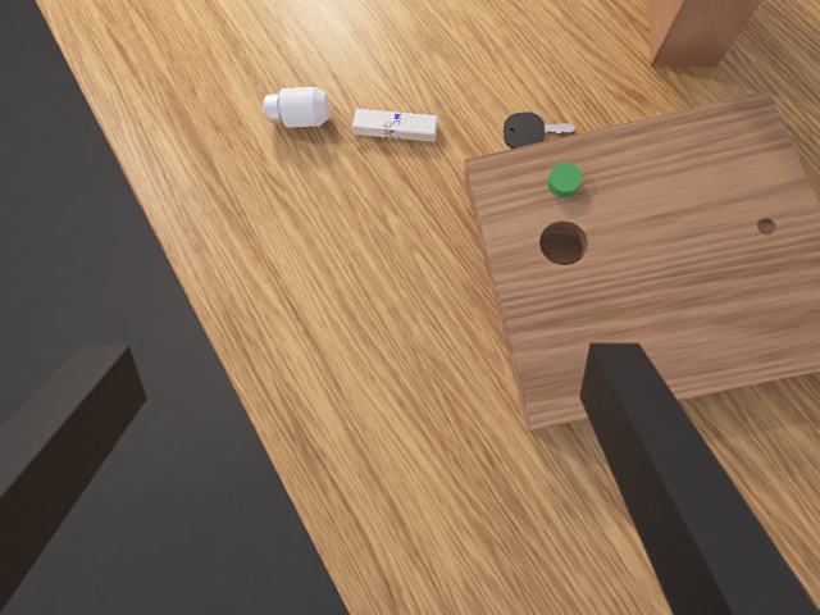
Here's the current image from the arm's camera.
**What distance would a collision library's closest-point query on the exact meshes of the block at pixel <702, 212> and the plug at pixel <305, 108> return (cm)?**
10.4

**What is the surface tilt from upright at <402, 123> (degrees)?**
89

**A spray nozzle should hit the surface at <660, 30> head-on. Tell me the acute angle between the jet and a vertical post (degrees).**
89

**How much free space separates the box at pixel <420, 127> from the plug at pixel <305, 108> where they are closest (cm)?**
1.8

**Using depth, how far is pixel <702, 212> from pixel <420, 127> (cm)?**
18.4

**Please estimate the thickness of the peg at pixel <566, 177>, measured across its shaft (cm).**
1.9

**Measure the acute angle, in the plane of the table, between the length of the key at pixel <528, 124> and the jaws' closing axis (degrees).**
0

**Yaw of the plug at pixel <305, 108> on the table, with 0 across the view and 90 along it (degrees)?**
0

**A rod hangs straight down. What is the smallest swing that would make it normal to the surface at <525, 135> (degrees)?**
0

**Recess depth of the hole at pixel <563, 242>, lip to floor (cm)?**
2.1

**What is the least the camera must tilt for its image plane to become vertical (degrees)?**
75

